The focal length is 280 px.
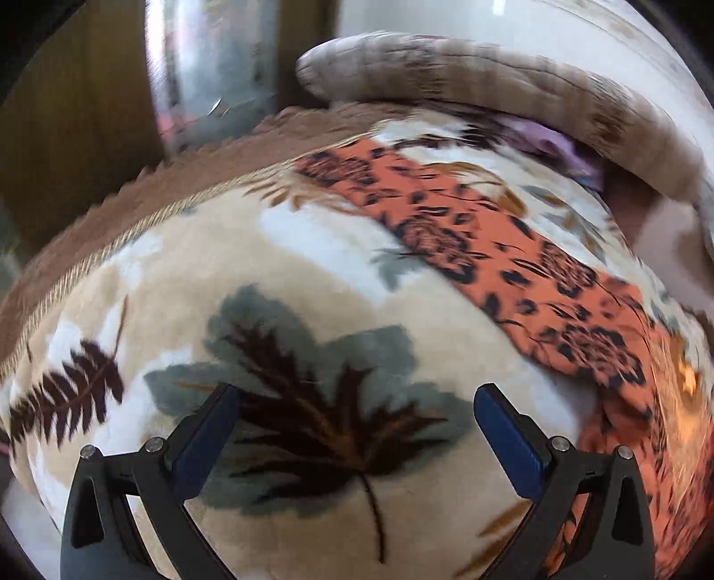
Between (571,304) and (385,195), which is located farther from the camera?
(385,195)

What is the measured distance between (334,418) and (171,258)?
155 mm

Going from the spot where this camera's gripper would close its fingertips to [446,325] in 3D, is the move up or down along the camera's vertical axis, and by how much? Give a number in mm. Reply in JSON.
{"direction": "up", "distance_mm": 24}

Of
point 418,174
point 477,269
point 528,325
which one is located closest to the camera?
point 528,325

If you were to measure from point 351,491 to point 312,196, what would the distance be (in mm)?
222

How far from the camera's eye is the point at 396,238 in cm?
20.4

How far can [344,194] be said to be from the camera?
228 millimetres

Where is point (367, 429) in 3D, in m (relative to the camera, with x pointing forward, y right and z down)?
(0.115, 0.005, 0.055)

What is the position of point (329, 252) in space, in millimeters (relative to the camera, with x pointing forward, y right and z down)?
(185, -18, -37)

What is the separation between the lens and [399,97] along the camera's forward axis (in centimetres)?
37.5

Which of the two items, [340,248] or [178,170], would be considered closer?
[340,248]

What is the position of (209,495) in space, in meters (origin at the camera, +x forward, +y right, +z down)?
(0.086, -0.064, 0.083)

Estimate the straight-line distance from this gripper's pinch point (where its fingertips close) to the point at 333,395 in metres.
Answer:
0.014

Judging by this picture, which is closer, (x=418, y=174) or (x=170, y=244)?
(x=170, y=244)

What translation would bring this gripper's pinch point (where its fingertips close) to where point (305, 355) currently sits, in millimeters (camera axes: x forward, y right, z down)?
(5, -25, -10)

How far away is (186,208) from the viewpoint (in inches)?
7.79

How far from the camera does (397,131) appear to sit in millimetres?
340

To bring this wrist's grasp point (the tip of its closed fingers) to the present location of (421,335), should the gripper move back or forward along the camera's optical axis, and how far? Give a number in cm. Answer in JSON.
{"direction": "forward", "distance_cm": 2.2}

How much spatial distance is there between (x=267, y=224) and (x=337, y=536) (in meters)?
0.203

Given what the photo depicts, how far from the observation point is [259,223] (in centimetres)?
19.6

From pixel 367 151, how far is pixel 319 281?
0.211 m

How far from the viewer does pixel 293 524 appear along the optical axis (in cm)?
8.5

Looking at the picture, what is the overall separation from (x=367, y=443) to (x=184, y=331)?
11.3cm

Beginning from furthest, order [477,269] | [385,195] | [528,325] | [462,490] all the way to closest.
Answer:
[385,195] > [477,269] > [528,325] > [462,490]

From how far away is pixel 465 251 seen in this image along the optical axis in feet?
0.649

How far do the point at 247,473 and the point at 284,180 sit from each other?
244mm

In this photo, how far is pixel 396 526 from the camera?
0.296ft
